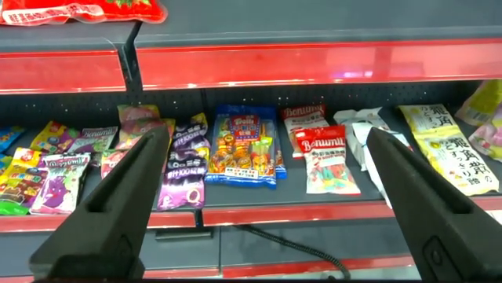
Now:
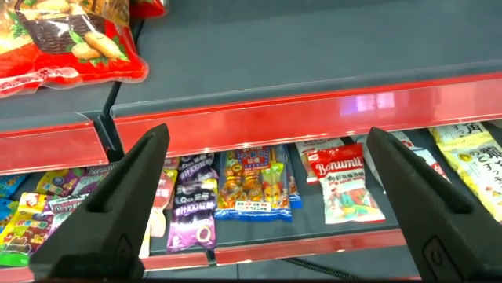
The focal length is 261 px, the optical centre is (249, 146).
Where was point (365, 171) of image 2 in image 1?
[346, 150]
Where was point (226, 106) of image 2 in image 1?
[232, 46]
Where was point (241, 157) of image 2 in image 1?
[233, 129]
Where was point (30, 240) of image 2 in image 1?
[23, 192]
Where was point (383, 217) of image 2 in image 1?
[358, 191]
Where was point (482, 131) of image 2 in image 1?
[452, 124]
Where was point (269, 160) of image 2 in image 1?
[259, 134]
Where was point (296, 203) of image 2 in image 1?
[281, 174]
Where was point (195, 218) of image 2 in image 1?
[186, 181]
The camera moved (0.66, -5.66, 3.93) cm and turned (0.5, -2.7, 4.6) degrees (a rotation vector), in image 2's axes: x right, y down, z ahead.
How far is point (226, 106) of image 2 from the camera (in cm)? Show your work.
In image 1: (232, 46)
Lens distortion: small
Without the rotation = (232, 46) rotated by (-0.5, 2.7, -4.6) degrees = (237, 50)
Shift in y = 50 - 106 = -56 px
Pixels from centre = 50 - 146 = -96 px
Depth = (focal length · move down - pixels from centre · move ahead) / shift = (261 · (-5.66) - (-96) · 3.93) / (-56) = (-1477.26 - (-377.28)) / (-56) = -1099.98 / (-56) = 19.6 cm
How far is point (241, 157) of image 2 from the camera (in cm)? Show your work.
In image 1: (233, 129)
Lens distortion: small
Without the rotation = (233, 129) rotated by (-0.5, 2.7, -4.6) degrees = (244, 132)
Shift in y = 132 - 157 = -25 px
Pixels from centre = 132 - 146 = -14 px
Depth = (focal length · move down - pixels from centre · move ahead) / shift = (261 · (-5.66) - (-14) · 3.93) / (-25) = (-1477.26 - (-55.02)) / (-25) = -1422.24 / (-25) = 56.9 cm
